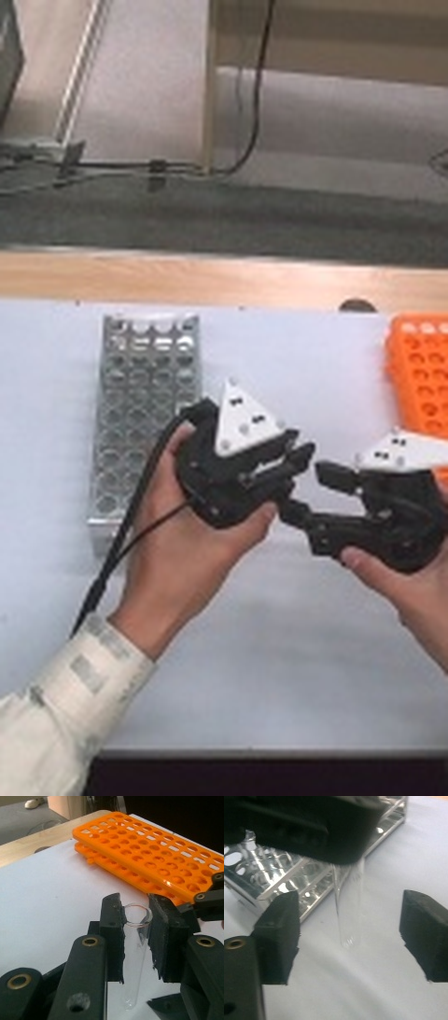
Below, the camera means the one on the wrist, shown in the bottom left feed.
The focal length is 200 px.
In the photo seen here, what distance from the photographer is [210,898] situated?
131 mm

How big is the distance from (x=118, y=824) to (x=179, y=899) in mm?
192

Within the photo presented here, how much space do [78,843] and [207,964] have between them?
0.34 m

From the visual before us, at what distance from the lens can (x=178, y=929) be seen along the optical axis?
7.9 cm

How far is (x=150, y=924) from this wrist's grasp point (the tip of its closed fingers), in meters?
0.02

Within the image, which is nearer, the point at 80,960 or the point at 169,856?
the point at 80,960

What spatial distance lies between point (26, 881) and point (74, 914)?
0.344ft

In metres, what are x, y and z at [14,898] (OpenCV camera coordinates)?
(-0.143, -0.014, 0.297)

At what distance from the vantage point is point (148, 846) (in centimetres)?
32.0

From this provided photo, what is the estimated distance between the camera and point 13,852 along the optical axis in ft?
1.34

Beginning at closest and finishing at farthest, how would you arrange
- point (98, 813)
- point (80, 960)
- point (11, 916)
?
1. point (80, 960)
2. point (11, 916)
3. point (98, 813)

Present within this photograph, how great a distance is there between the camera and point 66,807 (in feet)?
6.21

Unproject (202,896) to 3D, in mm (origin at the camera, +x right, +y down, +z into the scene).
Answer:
(61, -8, 135)

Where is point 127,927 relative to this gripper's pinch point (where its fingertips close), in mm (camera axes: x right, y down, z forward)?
(-4, 6, -22)

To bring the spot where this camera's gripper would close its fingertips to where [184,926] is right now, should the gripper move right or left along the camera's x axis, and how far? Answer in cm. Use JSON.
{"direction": "right", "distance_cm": 1.8}

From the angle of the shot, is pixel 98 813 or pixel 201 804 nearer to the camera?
pixel 98 813

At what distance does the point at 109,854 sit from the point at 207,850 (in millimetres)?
158

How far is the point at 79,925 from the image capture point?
0.27 metres

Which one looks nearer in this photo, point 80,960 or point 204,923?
point 80,960

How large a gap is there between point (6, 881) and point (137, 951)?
28.9cm

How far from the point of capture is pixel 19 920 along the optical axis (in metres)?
0.27

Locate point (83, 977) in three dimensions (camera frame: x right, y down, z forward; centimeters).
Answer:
(-0.8, 2.0, 5.8)

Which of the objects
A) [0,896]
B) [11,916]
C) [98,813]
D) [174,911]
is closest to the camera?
[174,911]

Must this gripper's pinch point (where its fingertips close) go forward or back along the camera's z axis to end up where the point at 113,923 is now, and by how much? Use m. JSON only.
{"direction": "back", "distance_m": 0.028}

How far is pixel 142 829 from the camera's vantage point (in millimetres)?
360

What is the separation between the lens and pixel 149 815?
4.131 ft

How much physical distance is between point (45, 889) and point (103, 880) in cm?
9.2
